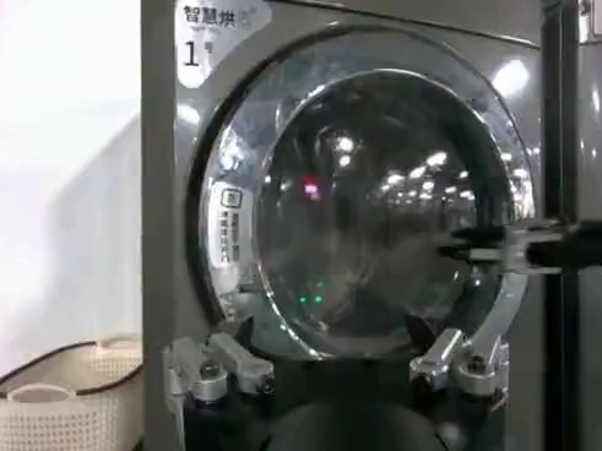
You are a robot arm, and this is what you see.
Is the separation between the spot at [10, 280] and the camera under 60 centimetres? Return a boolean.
False

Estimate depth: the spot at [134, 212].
118.9 centimetres

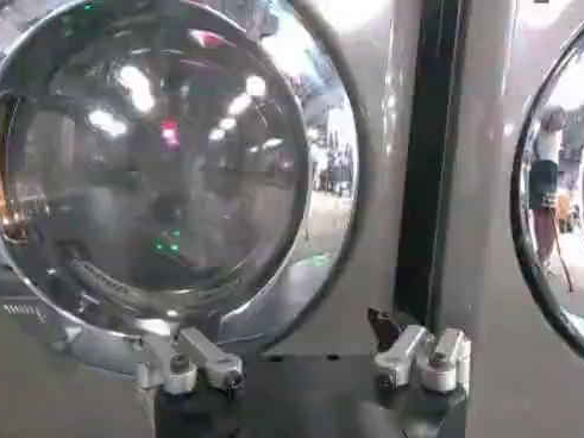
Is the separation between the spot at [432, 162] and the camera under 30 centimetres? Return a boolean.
False

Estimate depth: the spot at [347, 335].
59.7 centimetres

